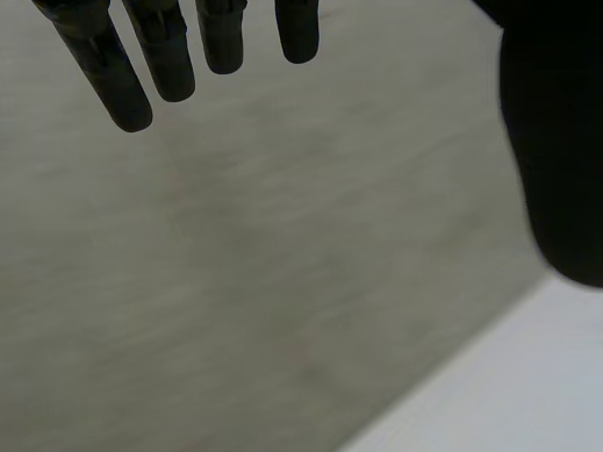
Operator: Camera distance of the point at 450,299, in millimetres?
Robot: Approximately 706 millimetres.
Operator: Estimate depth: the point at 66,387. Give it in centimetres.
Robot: Approximately 51.1 centimetres.
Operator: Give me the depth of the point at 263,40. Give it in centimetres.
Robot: Approximately 66.3 centimetres.
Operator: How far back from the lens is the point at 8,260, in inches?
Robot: Approximately 20.1 inches.
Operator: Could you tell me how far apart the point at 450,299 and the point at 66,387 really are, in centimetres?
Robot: Approximately 53.7 centimetres.
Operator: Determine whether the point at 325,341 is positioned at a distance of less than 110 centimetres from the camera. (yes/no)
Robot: Yes.
